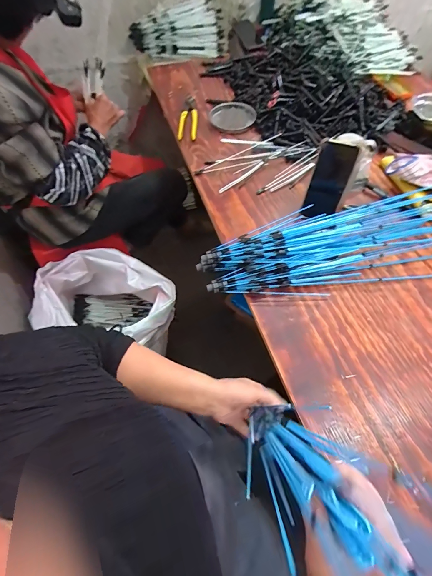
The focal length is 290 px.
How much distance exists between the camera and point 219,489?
0.456m

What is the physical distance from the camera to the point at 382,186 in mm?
715

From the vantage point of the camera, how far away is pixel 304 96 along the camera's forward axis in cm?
81.6

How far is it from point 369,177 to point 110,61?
39.00 inches

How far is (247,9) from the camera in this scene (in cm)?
113.9

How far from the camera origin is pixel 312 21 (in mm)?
994

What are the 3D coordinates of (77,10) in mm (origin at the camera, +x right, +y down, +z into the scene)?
(-285, -570, 596)

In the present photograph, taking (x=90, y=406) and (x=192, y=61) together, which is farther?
(x=192, y=61)

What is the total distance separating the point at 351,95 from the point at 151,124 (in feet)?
2.950

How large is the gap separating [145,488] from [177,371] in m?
0.185

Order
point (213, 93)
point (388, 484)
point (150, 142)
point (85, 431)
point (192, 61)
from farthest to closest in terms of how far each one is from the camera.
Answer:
point (150, 142) → point (192, 61) → point (213, 93) → point (388, 484) → point (85, 431)

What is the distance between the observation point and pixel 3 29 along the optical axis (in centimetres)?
58.5

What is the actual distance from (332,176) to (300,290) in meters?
0.328

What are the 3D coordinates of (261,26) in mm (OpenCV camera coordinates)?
(182, -1055, 1167)

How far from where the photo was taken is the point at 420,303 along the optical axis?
55.1 cm

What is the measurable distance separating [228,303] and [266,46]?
1.001 metres

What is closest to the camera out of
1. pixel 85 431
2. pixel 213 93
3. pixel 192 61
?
pixel 85 431

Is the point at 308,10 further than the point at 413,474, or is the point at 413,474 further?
the point at 308,10

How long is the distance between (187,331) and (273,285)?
2.499 ft

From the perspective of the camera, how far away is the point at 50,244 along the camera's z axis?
91.6cm

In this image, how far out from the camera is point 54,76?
1018 millimetres

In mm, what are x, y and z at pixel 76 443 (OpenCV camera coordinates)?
(-107, 120, 223)

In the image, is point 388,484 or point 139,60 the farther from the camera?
point 139,60
